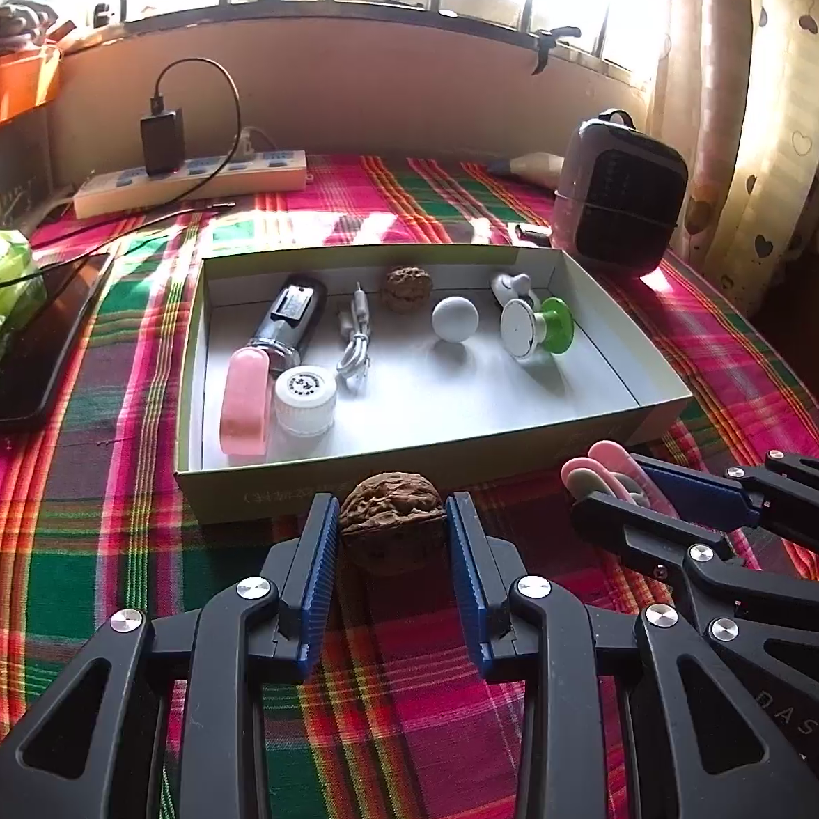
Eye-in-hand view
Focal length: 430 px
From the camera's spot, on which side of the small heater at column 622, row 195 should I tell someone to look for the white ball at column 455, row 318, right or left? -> Left
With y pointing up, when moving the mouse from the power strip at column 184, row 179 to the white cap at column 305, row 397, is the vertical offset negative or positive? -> Negative
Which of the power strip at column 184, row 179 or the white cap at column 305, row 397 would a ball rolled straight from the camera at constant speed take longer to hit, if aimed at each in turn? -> The power strip
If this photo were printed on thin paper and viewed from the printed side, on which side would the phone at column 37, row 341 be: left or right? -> Left
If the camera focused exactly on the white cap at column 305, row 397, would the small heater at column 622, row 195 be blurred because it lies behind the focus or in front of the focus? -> Behind the focus
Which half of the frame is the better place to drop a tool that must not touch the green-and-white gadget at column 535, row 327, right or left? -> Left
